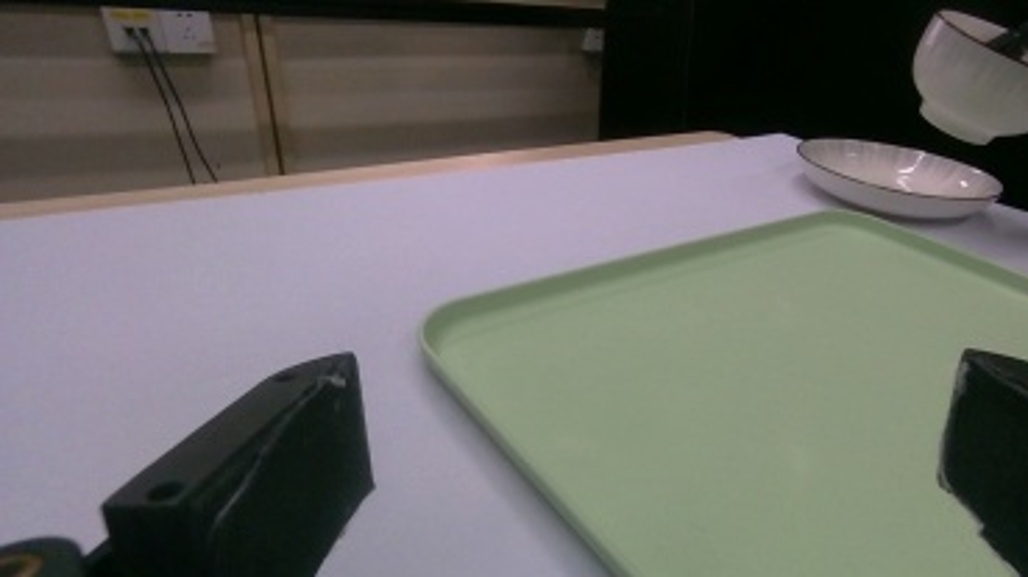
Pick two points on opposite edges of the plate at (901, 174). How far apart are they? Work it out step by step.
Actual size: about 15.9 cm
Edges: (800, 159), (993, 202)
Size in the image = sqrt((993 - 800)^2 + (202 - 159)^2) = 198 px
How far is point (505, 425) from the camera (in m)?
0.236
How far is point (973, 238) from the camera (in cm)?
48.4
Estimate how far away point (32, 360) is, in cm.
24.1
